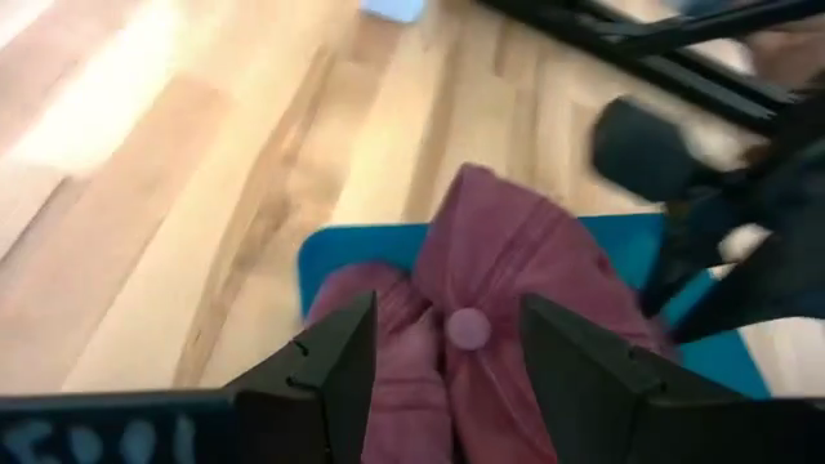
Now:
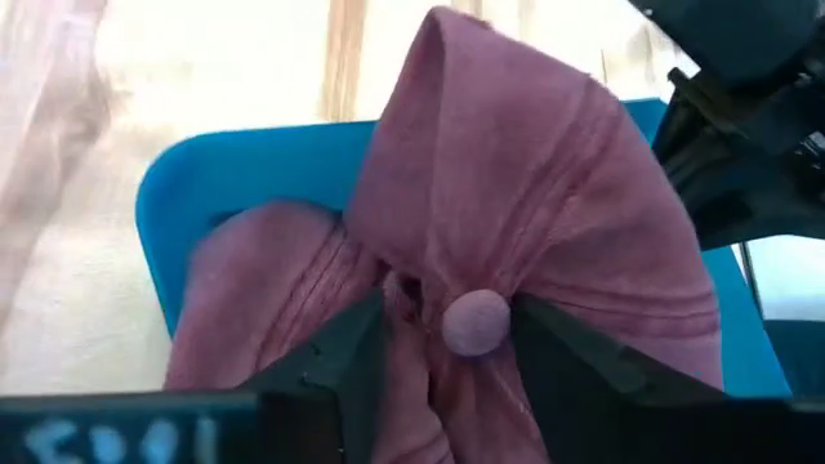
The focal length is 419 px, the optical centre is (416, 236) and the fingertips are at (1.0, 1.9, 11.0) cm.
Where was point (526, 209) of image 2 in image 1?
[500, 266]
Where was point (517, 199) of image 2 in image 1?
[494, 260]
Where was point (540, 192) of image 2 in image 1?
[508, 257]
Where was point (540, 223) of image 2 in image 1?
[509, 275]
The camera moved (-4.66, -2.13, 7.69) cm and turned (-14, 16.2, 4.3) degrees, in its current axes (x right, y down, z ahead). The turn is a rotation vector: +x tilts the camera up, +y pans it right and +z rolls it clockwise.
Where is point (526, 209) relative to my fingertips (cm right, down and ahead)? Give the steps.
Match in image 1: (500, 266)
Lens distortion: small
Corrected for the turn = (500, 266) rotated by (14, -16.2, -4.3) degrees = (378, 161)
Parallax in x = 378 − 526 = -148 px
Pixels from centre = 378 − 416 = -38 px
Depth = (focal length × move right − pixels from centre × move ahead) ÷ parallax = (419 × (-4.66) − (-38) × 7.69) ÷ (-148) = (-1952.54 − (-292.22)) ÷ (-148) = -1660.32 ÷ (-148) = 11.2 cm
Right of the camera = (x − centre x) × depth ÷ focal length = (526 − 416) × 11.2 ÷ 419 = 2.9 cm
Down from the camera = (y − centre y) × depth ÷ focal length = (209 − 236) × 11.2 ÷ 419 = -0.7 cm
Offset = (right, down, depth) − fingertips = (2.9, -0.7, 11.2) − (1.0, 1.9, 11.0) = (1.9, -2.6, 0.2) cm
Is that point where the fingertips would close? no
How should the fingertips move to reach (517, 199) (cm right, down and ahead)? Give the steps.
Match in image 1: (494, 260)
Lens distortion: small
Corrected for the turn = (494, 260) rotated by (14, -16.2, -4.3) degrees = (372, 155)
Parallax in x = 372 − 517 = -145 px
Pixels from centre = 372 − 416 = -44 px
Depth = (focal length × move right − pixels from centre × move ahead) ÷ parallax = (419 × (-4.66) − (-44) × 7.69) ÷ (-145) = (-1952.54 − (-338.36)) ÷ (-145) = -1614.18 ÷ (-145) = 11.1 cm
Right of the camera = (x − centre x) × depth ÷ focal length = (517 − 416) × 11.1 ÷ 419 = 2.7 cm
Down from the camera = (y − centre y) × depth ÷ focal length = (199 − 236) × 11.1 ÷ 419 = -1.0 cm
Offset = (right, down, depth) − fingertips = (2.7, -1.0, 11.1) − (1.0, 1.9, 11.0) = (1.7, -2.9, 0.1) cm
Is that point where the fingertips would close? no
